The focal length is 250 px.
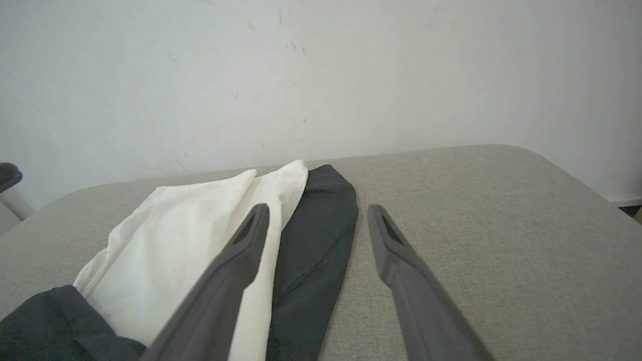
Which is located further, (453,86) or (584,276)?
(453,86)

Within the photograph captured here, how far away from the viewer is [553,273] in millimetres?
223

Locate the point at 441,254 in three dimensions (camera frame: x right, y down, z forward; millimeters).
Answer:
(127, 78, 256)

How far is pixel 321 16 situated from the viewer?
485mm

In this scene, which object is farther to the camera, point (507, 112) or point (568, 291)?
point (507, 112)

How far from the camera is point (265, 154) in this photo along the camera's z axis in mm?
671

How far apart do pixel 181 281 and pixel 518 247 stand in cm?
36.0

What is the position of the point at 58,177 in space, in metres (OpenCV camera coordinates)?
(-0.864, -0.007, 0.785)

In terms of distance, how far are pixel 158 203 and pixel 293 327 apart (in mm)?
338

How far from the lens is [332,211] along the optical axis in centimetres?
32.3

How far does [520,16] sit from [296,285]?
2.040ft

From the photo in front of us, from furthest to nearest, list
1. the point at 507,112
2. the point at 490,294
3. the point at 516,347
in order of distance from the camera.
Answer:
the point at 507,112, the point at 490,294, the point at 516,347

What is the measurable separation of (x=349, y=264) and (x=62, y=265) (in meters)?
0.393

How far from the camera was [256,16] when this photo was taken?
1.618ft

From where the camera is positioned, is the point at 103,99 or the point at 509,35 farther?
the point at 103,99

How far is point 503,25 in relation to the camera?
46.6 centimetres

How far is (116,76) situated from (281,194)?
1.848ft

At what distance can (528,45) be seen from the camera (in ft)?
1.579

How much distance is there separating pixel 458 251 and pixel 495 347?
0.090 metres

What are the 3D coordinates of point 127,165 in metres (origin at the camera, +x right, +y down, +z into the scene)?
(-0.578, -0.042, 0.732)

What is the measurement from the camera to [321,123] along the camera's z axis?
611 mm

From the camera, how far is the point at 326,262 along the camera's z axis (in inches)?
10.14

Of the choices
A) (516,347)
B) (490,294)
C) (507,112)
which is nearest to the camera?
(516,347)
